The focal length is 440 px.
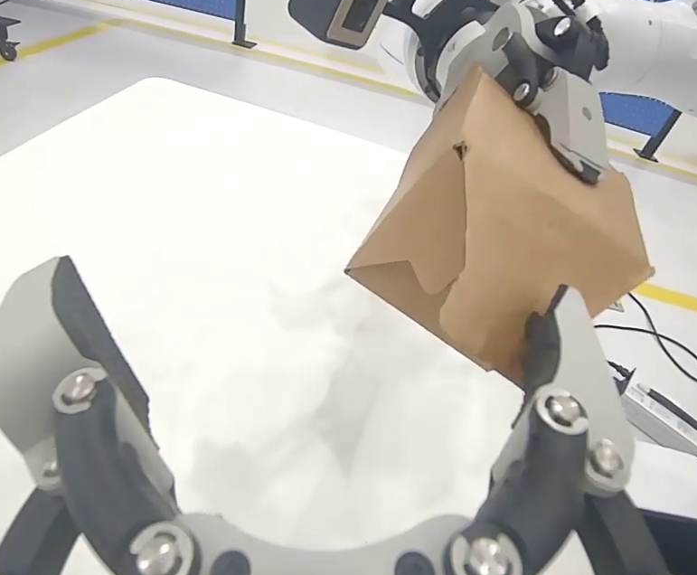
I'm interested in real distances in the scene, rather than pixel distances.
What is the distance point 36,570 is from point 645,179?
3320mm

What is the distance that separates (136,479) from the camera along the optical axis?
0.225ft

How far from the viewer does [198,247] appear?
0.401 meters

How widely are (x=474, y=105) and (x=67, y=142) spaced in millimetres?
488

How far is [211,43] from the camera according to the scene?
2793 millimetres

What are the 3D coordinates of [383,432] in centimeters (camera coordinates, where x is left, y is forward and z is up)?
(-2.5, 31.4, -10.3)

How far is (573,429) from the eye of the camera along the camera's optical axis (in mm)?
81

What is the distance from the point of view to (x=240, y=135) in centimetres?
58.1

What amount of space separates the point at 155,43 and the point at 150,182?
2706 millimetres

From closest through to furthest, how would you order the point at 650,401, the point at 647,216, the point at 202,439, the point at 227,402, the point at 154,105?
1. the point at 202,439
2. the point at 227,402
3. the point at 154,105
4. the point at 650,401
5. the point at 647,216

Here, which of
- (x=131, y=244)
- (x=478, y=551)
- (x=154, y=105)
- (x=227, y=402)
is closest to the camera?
(x=478, y=551)

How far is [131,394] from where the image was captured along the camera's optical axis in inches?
3.46

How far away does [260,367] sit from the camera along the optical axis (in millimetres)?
325

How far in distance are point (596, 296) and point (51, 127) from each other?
2.023 meters

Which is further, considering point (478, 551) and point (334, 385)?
point (334, 385)

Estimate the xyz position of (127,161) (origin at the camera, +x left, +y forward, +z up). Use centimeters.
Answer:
(25.0, 47.0, 14.3)

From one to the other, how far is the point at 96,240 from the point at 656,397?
4.572ft

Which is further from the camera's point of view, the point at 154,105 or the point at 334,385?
the point at 154,105

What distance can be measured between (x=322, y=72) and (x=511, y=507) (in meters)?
3.139

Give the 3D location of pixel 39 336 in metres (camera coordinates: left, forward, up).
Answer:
(0.057, 0.076, -0.009)

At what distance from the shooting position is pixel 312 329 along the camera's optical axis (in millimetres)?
366

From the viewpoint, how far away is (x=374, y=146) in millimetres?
663
